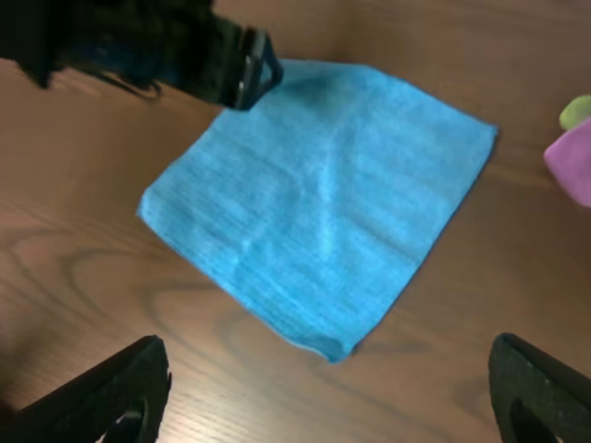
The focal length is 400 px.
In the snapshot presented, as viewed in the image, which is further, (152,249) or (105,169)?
(105,169)

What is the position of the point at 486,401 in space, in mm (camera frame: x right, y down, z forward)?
(164, 155, 331)

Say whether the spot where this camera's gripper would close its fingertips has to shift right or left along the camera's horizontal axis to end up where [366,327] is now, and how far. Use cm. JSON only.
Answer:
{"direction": "right", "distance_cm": 6.1}

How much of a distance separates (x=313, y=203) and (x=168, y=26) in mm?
214

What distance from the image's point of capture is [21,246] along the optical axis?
49.0 centimetres

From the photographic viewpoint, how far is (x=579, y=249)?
35.3 centimetres

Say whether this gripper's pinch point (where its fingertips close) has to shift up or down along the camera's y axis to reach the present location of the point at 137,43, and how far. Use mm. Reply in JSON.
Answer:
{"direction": "up", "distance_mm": 151}

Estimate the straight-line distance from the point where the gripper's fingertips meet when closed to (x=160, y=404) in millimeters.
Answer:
39

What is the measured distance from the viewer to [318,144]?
1.469 ft

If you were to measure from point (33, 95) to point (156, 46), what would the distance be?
0.401m

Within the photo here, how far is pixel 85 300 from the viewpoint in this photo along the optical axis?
1.470 ft

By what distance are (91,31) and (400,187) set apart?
0.971ft

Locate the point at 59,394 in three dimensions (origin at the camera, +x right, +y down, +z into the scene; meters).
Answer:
(-0.039, 0.029, 0.069)

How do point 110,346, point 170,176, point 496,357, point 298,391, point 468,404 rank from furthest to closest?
point 170,176 → point 110,346 → point 298,391 → point 468,404 → point 496,357

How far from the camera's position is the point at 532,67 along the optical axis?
425 millimetres

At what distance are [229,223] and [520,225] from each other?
0.296 meters

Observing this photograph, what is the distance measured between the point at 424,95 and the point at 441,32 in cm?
9.4

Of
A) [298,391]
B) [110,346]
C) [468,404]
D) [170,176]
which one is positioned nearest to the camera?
[468,404]

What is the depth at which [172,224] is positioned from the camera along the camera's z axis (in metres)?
0.453

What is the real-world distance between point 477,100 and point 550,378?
423 mm

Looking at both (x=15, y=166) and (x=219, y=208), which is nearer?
(x=219, y=208)

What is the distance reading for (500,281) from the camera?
36.0cm

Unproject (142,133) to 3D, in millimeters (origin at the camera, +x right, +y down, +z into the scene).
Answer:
(-190, -110, 510)

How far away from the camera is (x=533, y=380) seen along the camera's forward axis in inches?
2.88

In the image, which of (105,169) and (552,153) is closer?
(552,153)

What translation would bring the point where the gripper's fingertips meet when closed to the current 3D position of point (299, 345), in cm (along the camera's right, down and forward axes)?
(-0.2, 8.0, 27.7)

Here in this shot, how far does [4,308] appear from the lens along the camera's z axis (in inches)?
18.40
